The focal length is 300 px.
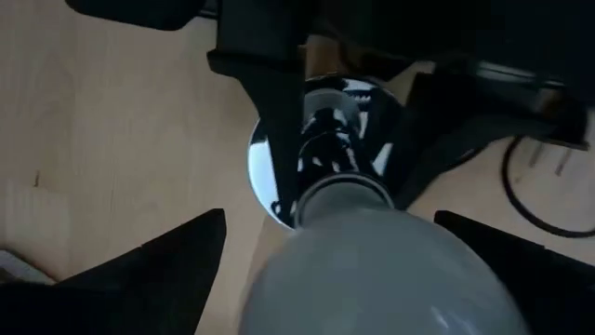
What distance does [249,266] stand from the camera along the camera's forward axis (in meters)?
0.219

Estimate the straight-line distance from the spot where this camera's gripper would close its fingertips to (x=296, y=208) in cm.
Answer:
1.3

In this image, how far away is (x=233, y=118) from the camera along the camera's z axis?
0.183 m

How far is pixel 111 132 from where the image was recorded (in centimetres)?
18.7

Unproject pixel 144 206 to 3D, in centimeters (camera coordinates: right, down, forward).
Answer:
(-10.5, 2.5, 20.4)

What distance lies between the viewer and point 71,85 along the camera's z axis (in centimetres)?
17.8

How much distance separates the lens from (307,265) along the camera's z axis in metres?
0.060

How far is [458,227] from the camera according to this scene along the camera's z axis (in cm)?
9.2

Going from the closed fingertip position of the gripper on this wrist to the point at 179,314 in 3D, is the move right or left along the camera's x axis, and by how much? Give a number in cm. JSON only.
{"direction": "left", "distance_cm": 4.2}

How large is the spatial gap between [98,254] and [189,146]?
113 millimetres

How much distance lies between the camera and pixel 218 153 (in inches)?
7.49

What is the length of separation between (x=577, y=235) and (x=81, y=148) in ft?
1.087

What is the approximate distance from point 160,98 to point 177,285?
13.5 centimetres

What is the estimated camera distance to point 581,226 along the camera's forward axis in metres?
0.198

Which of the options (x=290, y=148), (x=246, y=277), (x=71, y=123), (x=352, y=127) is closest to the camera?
(x=290, y=148)

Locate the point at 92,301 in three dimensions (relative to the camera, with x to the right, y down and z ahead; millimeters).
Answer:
(-35, 22, 50)

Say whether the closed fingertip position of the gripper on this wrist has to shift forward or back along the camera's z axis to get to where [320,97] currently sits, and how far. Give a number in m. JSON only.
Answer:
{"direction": "forward", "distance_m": 0.048}

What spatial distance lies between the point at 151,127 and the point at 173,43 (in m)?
0.052

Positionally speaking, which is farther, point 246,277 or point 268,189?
point 246,277

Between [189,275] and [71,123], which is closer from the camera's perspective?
[189,275]

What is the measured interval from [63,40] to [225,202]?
0.131 meters

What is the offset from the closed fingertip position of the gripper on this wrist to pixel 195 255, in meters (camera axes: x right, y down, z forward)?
(-0.040, 0.006, -0.023)

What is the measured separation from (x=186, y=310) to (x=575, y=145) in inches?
8.85

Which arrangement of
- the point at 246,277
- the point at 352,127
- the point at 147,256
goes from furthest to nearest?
the point at 246,277, the point at 352,127, the point at 147,256

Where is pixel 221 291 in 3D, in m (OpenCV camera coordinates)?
(-0.059, 0.093, 0.227)

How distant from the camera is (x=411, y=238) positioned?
62 mm

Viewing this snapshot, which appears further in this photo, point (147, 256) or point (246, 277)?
point (246, 277)
